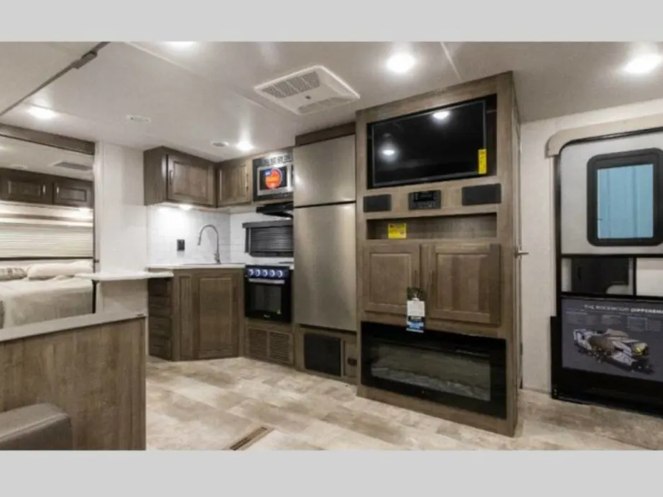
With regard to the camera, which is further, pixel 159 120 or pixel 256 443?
pixel 159 120

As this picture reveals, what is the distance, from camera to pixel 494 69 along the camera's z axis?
1862 millimetres

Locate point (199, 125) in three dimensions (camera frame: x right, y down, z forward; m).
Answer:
(-1.12, -1.04, 2.76)

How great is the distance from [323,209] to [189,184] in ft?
5.56

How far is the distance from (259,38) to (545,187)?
2.37 meters

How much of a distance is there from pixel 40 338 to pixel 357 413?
1773 millimetres

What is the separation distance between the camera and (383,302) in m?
2.35

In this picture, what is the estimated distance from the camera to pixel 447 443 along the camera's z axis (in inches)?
72.9

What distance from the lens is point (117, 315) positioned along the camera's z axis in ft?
4.94

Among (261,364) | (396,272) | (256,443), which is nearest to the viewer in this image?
(256,443)

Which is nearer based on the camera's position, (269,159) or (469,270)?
(469,270)

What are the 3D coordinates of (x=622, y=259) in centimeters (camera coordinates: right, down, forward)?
(212, 8, 234)

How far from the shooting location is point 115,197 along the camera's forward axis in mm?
3347

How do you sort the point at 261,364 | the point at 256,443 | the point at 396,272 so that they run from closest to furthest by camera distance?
the point at 256,443, the point at 396,272, the point at 261,364

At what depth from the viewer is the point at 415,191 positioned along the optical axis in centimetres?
222

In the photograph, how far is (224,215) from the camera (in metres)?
4.35

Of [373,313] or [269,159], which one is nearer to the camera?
[373,313]

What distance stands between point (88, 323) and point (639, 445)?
2.92m

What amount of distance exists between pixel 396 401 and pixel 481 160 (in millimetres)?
1726

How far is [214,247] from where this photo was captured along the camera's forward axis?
13.9 ft

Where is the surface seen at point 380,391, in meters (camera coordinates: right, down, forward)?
(0.36, 1.05, 2.38)

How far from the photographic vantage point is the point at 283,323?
3.16 meters

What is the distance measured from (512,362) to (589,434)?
62 centimetres
